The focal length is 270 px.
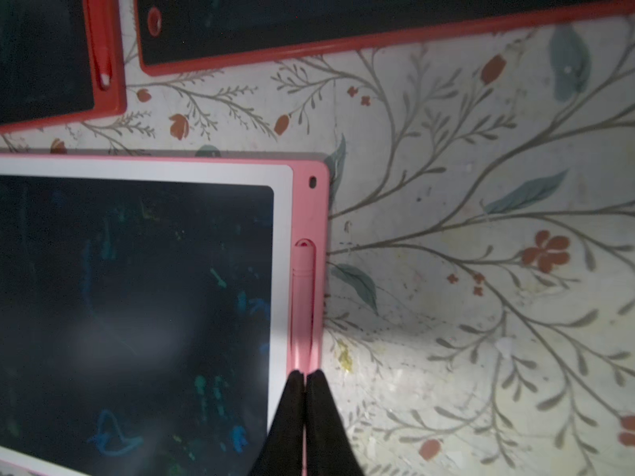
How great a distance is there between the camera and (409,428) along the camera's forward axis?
0.124 m

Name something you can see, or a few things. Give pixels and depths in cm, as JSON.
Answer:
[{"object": "pink stylus", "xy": [304, 296], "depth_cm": 12.0}, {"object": "writing tablet", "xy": [187, 166], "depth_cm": 12.4}, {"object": "bench", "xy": [518, 329], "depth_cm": 11.0}, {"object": "red tablets", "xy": [311, 46], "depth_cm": 10.7}]

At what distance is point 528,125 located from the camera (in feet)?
0.330

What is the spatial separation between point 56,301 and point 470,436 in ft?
0.727

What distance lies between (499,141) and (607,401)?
4.04 inches

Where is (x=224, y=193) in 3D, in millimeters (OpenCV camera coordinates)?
(-43, -19, 122)

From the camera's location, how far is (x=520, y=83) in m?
0.099

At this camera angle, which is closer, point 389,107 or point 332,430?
point 332,430

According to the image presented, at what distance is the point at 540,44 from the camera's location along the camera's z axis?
0.097 m

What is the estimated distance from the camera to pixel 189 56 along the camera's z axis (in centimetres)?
11.6

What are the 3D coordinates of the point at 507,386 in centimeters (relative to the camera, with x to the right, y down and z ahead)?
(7.9, 5.7, 11.4)

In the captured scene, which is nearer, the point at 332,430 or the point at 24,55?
the point at 332,430

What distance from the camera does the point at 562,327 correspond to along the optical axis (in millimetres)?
107

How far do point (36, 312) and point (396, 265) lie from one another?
203 millimetres

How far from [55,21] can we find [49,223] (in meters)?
0.095

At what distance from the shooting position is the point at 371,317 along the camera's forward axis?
0.121 metres

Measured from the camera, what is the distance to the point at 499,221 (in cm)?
10.7

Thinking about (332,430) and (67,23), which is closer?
(332,430)
